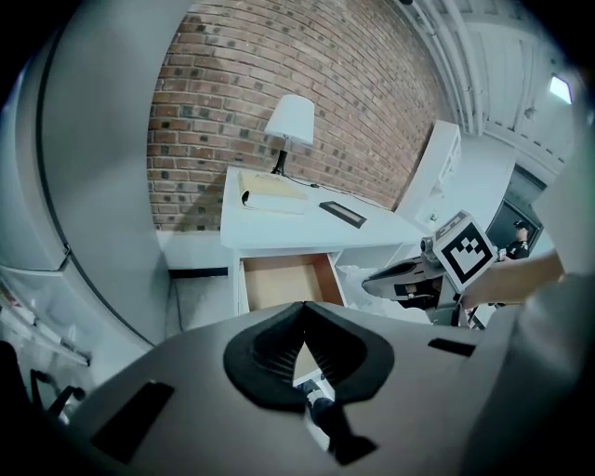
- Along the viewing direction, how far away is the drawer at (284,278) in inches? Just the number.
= 18.1
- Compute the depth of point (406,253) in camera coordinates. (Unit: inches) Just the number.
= 36.1
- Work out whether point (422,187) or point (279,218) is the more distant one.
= point (422,187)
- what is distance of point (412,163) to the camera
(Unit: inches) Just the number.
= 48.0
